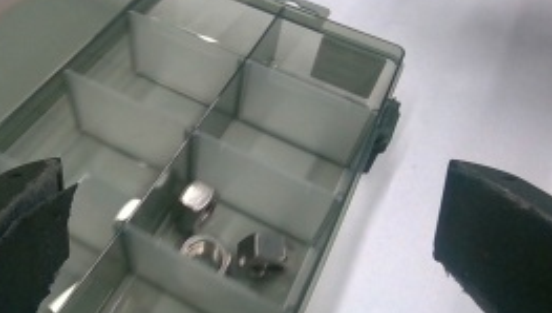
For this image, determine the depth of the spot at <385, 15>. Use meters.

0.319

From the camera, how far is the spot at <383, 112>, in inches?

8.3

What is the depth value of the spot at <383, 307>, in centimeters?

19.8

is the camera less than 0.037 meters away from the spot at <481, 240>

No

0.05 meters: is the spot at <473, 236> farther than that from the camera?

Yes

